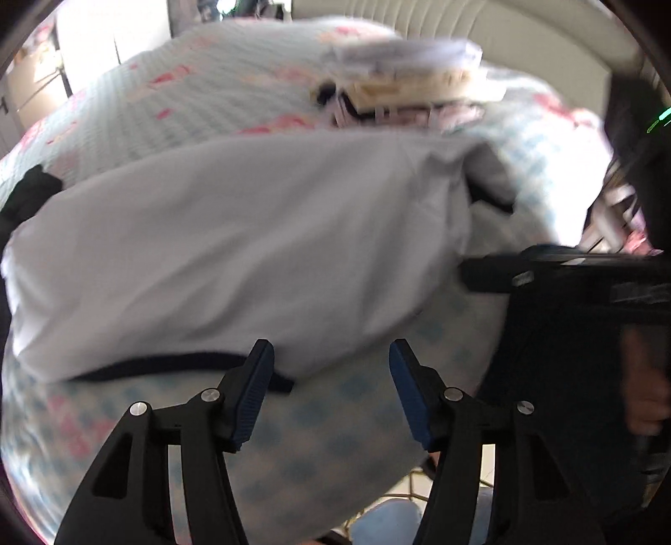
Please tell me the depth of the point at (292, 436) as seen from the camera. I need it in inches. Leave out the unit. Answer: 4.8
Where along the depth axis is the point at (320, 427), counting from the camera in inches? Leave out the unit. Answer: 5.0
What distance separates the point at (250, 373) from the camera in inches? Leave out the unit. Answer: 3.4
The point at (153, 207) and the point at (204, 74): which is further from the camera? Answer: point at (204, 74)
I want to know how far the point at (253, 290) is from the camera. I need it in inches. Leave out the unit. Answer: 5.1
how far between the point at (292, 436) and the point at (397, 359)
I need it in inches. Leave out the unit. Answer: 2.9
What is the depth value of the point at (397, 359) in inches? Leave out the unit. Answer: 3.9
